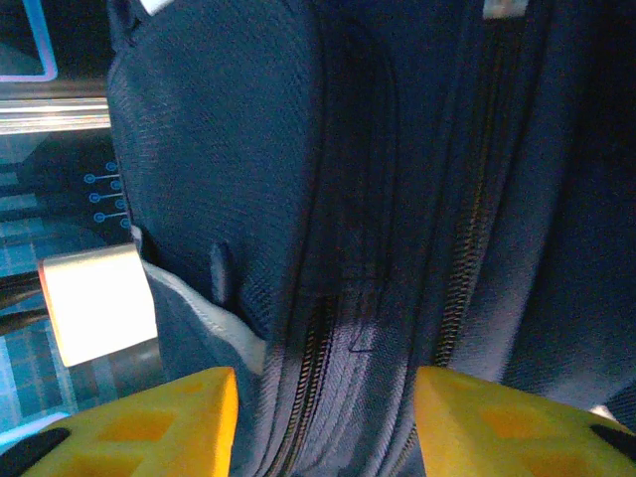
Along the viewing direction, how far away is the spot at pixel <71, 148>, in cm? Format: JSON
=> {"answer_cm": 69.2}
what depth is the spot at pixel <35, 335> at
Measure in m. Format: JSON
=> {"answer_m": 0.620}
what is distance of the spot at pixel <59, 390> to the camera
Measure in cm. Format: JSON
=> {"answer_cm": 62.2}
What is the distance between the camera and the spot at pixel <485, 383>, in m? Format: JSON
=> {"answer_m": 0.078}
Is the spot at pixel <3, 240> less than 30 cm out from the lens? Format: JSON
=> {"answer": false}
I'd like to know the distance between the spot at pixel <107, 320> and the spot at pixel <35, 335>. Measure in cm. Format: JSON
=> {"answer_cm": 25.9}
